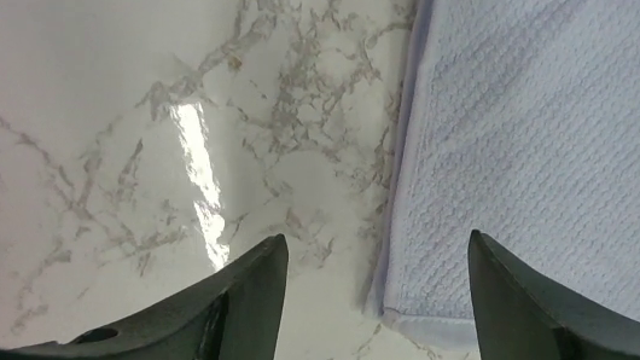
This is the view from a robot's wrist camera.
Give me the side offset to the towel located at (582, 126), measured from the fingertips.
Approximately 92 mm to the right.
what's the forward distance to the towel located at (582, 126) from the fingertips along the gripper's axis
Still 74 mm.
